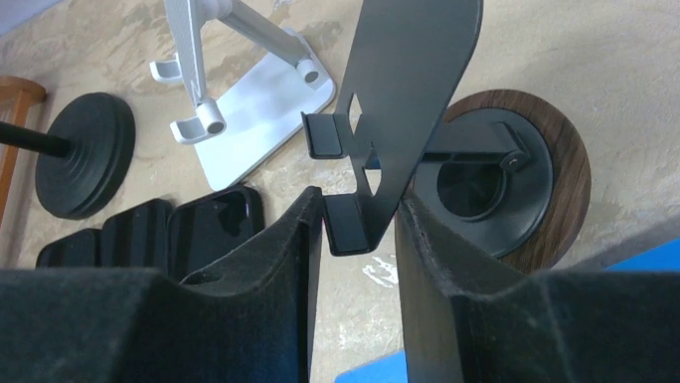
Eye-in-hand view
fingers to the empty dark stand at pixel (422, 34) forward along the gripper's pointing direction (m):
0.015
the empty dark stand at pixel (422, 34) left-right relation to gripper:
right
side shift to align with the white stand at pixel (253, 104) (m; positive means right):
-0.074
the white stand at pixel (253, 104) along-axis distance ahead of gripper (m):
0.127
